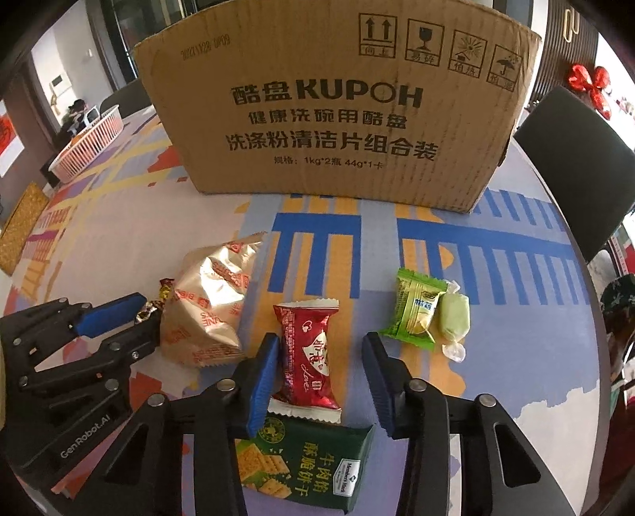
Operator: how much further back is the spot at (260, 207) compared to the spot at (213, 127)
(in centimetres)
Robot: approx. 5.4 cm
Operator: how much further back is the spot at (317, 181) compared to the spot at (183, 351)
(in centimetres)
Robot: approx. 5.5 cm
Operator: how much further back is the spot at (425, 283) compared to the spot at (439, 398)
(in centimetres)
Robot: approx. 6.3 cm
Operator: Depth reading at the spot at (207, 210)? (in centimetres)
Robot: approx. 18.6 cm
